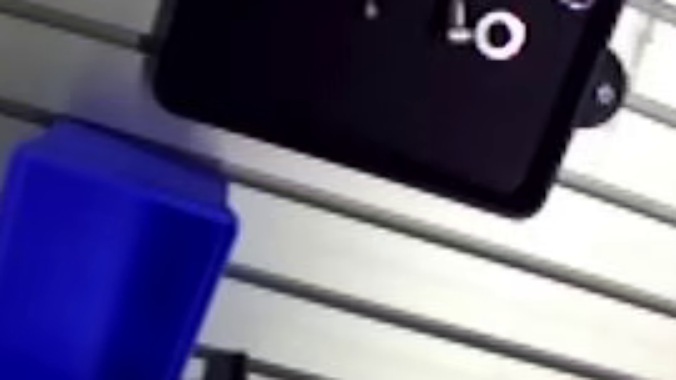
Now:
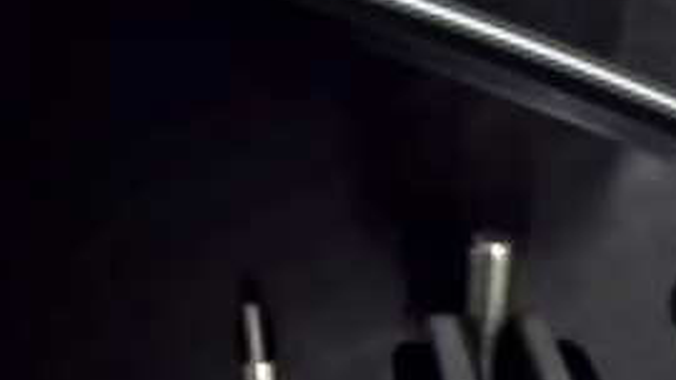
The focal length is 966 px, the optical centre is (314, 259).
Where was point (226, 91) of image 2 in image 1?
out of view
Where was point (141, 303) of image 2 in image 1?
out of view
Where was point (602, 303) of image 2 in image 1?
out of view
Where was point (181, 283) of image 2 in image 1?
out of view
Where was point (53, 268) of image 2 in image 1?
out of view
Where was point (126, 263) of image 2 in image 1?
out of view
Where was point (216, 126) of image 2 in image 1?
out of view
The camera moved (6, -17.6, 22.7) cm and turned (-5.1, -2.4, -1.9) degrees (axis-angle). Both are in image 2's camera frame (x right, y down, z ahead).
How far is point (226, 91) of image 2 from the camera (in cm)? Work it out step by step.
Same point in image 1: out of view, so can't triangulate
Estimated depth ≈ 17.6 cm
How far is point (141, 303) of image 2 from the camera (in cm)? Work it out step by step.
Same point in image 1: out of view, so can't triangulate
Estimated depth ≈ 19.6 cm
